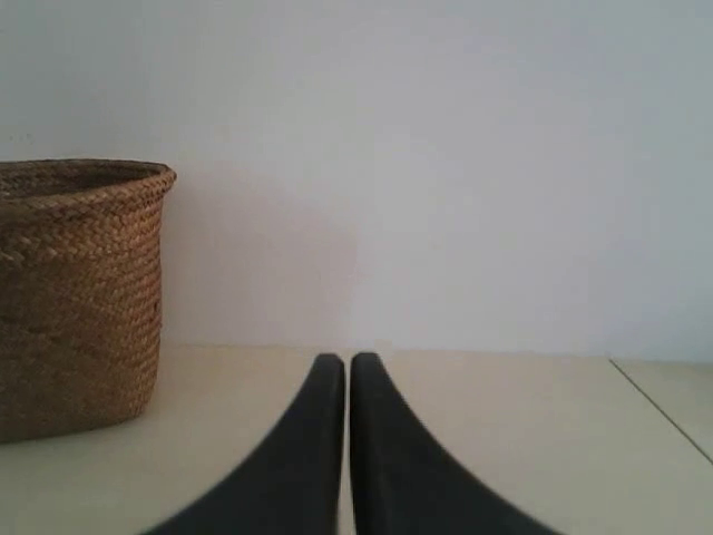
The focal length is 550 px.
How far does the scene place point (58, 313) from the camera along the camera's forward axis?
46.4cm

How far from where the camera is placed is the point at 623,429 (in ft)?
1.85

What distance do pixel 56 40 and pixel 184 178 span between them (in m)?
0.19

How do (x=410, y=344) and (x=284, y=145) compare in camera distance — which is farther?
(x=410, y=344)

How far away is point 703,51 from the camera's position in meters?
0.59

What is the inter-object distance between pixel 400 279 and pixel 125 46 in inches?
15.92

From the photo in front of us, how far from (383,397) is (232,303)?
0.62m

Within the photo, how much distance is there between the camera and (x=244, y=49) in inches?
23.27

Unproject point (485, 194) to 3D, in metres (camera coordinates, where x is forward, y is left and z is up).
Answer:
(0.645, -0.153, 0.057)

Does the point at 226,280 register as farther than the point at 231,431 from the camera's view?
Yes

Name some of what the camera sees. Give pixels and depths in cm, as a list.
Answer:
- wicker basket (78, 294): 46.8 cm
- table (663, 407): 60.6 cm

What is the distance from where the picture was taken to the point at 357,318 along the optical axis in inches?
27.46

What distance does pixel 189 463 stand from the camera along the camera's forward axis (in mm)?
488

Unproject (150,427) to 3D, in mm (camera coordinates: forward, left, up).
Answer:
(536, 197, -179)

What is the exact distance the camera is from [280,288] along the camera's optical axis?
683 millimetres

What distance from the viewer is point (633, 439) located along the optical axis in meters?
0.55

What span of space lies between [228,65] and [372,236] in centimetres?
25.1
